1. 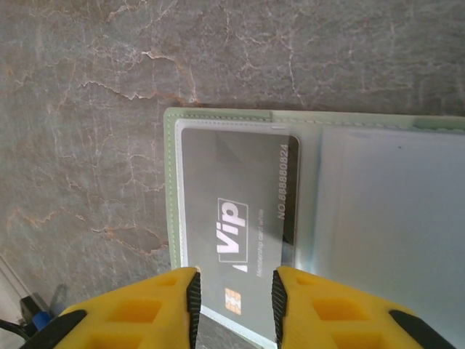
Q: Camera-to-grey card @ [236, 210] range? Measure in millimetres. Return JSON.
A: {"result_mm": 115}
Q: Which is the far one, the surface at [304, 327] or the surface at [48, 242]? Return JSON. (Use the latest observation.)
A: {"result": "surface at [48, 242]"}
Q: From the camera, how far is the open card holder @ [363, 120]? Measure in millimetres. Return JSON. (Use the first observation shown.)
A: {"result_mm": 86}
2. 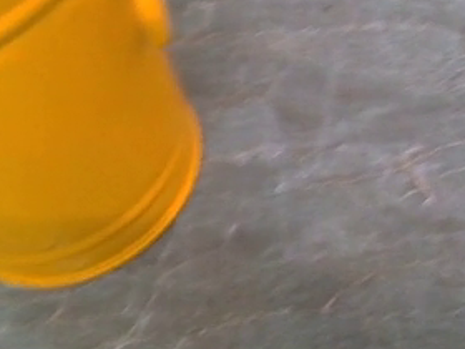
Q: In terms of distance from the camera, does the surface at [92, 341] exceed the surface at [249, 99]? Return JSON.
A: {"result": false}
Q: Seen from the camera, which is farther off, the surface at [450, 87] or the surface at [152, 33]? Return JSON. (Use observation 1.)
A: {"result": "surface at [152, 33]"}
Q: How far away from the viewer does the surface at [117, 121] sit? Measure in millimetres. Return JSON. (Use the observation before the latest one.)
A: {"result_mm": 164}
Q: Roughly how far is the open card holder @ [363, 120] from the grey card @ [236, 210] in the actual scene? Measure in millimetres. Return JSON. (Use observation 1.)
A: {"result_mm": 57}
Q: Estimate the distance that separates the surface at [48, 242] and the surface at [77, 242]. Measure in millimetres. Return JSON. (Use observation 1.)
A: {"result_mm": 66}
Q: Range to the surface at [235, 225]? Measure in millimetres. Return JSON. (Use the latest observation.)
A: {"result_mm": 214}
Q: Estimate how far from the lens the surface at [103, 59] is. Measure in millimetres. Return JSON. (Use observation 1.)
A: {"result_mm": 160}
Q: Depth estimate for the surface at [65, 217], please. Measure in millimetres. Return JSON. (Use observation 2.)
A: {"result_mm": 187}
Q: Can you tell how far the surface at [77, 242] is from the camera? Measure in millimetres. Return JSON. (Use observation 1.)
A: {"result_mm": 238}
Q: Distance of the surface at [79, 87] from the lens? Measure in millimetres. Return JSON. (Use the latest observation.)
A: {"result_mm": 159}
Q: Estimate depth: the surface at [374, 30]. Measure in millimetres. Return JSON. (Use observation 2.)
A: {"result_mm": 249}
